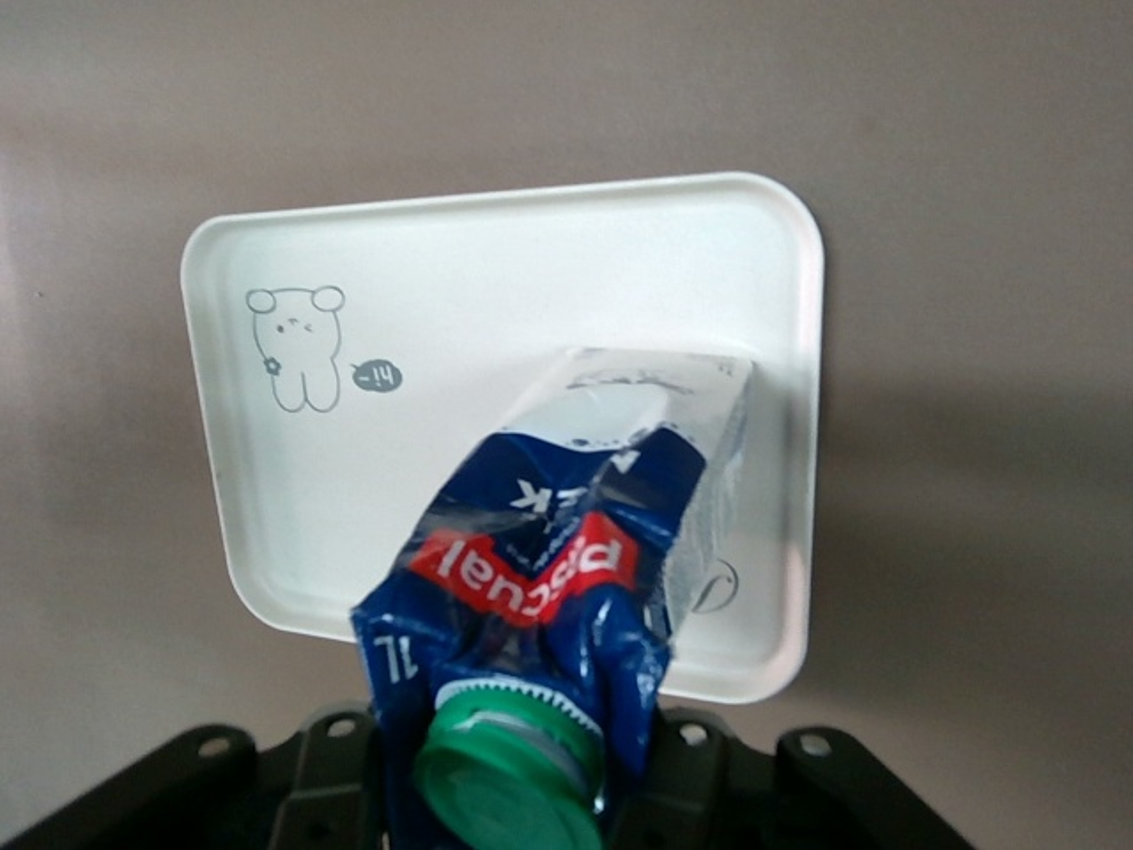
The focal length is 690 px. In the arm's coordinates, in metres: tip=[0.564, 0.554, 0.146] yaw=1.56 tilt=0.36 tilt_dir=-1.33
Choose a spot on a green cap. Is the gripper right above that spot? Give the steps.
Green cap: pixel (508, 769)
Spot straight below the gripper: (658, 498)
Offset right in the image ≈ 0.024 m, after correcting for the viewing angle (in raw pixels, the point is left of the landing spot)
Offset up in the image ≈ 0.027 m, after correcting for the viewing angle (in raw pixels, the point is below the landing spot)
Image right, in the arm's axes = (cos(yaw), sin(yaw)) = (cos(1.56), sin(1.56)) = (0.011, 1.000)
Image up, in the arm's axes = (-sin(yaw), cos(yaw)) = (-1.000, 0.011)
Move = offset right × image right + offset up × image up = 0.024 × (0.011, 1.000) + 0.027 × (-1.000, 0.011) = (-0.027, 0.024) m
Target = tip + move = (0.564, 0.554) + (-0.027, 0.024) = (0.537, 0.578) m
Length of the move = √((-0.027)² + 0.024²) = 0.036 m
Lined up (within 0.02 m)? 0.036 ≥ 0.02, so no
